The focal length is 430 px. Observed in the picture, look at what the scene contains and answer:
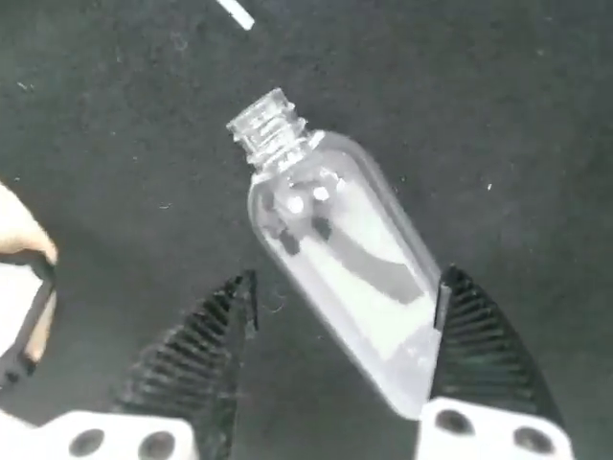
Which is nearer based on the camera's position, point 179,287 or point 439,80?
point 439,80

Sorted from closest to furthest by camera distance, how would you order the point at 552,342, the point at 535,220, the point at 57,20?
the point at 57,20, the point at 535,220, the point at 552,342

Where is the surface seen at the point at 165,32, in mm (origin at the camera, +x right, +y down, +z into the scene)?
(-40, -57, 129)

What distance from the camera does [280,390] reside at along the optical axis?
0.639 ft

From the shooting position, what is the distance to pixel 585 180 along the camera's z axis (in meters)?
0.146

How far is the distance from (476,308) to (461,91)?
0.219ft

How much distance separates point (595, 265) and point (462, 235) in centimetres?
5.2

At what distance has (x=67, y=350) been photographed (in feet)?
0.619

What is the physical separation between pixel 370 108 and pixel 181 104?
0.060 meters

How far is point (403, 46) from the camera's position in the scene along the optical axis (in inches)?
5.04

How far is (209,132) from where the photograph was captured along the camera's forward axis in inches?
5.60

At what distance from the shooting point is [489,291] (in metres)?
0.167

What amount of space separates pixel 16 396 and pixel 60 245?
0.094 m

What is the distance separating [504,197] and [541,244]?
0.025 meters

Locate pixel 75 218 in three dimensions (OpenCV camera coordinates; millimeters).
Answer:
(-82, -2, 159)

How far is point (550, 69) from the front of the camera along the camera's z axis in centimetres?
13.0

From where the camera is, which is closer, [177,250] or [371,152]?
[371,152]

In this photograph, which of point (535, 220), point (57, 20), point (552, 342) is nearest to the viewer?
point (57, 20)

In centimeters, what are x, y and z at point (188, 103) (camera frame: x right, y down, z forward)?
(-3.6, -3.8, 13.8)

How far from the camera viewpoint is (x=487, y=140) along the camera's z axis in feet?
0.460

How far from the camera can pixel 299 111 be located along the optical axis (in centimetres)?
13.8

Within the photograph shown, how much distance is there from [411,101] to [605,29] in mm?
58
